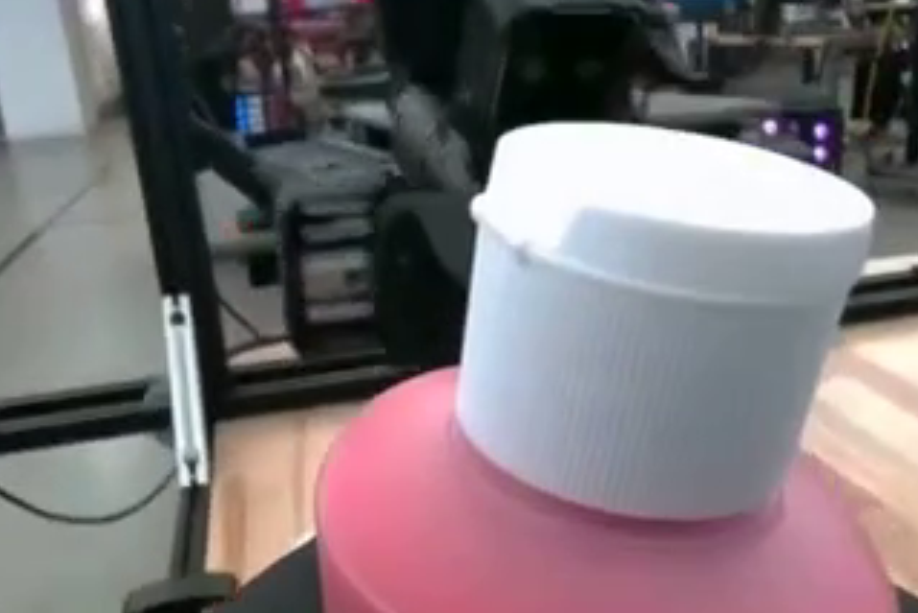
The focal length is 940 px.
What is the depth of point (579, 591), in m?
0.06
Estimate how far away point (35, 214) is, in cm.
515.3
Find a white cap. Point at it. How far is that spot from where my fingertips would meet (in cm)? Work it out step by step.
Where the fingertips would meet: pixel (557, 547), depth ≈ 10.9 cm
White cap: pixel (674, 243), depth ≈ 5.6 cm
Forward = object depth - fingertip depth = 5.6 - 10.9 = -5.3 cm
Right of the fingertips ≈ 0.2 cm
Down from the fingertips ≈ -2.7 cm
Straight-line distance = √(forward² + right² + down²) = √((-5.3)² + 0.2² + (-2.7)²) = 6.0 cm
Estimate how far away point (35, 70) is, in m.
5.75
